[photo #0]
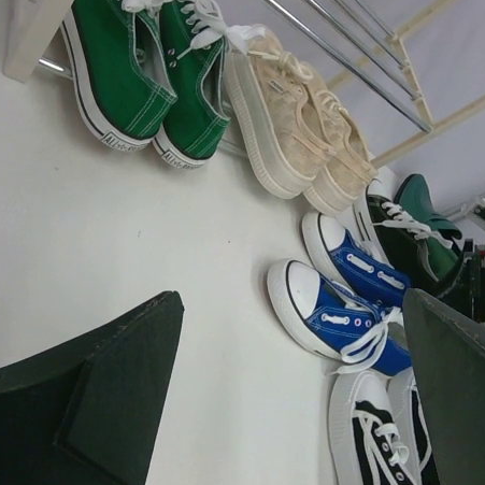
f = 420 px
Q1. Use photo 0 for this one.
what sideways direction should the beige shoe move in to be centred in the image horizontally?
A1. left

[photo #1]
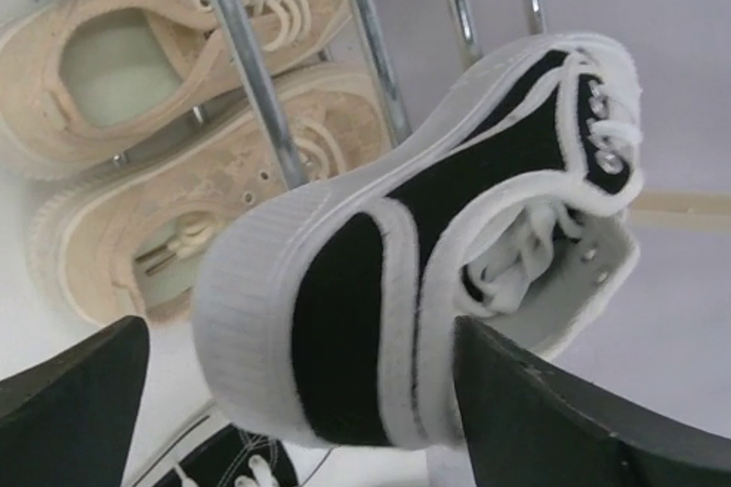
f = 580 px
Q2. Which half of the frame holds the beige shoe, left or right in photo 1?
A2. left

